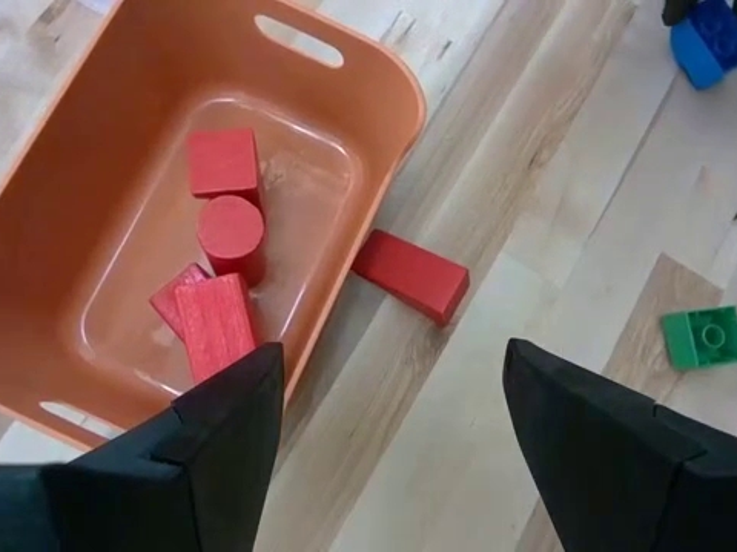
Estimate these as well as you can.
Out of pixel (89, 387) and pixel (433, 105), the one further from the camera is pixel (433, 105).
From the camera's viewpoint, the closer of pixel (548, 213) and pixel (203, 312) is pixel (203, 312).
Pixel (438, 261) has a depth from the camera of 277 mm.
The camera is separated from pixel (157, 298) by 243 mm.
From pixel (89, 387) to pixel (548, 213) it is 276 mm.
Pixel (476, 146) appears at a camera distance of 313 mm.
